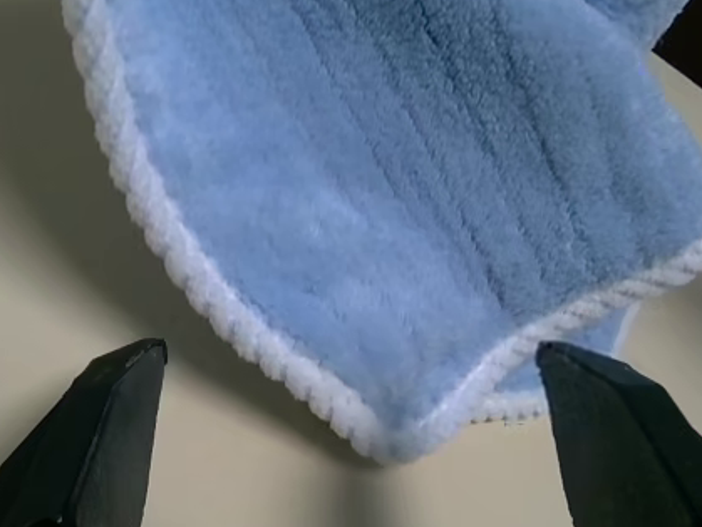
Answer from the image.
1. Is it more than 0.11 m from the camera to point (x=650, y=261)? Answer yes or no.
yes
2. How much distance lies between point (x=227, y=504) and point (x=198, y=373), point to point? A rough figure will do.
around 0.04 m
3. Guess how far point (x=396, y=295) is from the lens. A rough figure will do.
around 0.18 m
